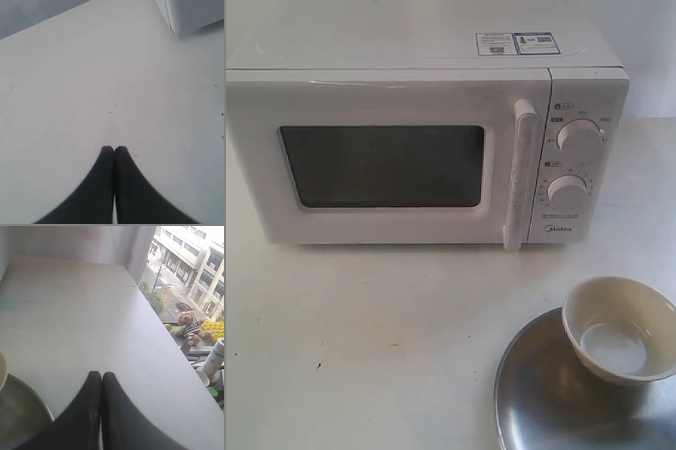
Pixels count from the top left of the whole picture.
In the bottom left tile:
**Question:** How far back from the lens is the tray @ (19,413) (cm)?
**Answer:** 27.2 cm

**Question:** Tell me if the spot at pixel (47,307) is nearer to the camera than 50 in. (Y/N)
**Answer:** Y

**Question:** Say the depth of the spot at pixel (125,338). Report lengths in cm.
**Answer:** 43.6 cm

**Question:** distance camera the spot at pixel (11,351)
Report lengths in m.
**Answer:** 0.358 m

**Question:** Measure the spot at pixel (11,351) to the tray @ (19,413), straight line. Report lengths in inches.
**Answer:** 4.7 in

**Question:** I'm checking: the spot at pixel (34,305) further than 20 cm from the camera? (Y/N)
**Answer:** Y

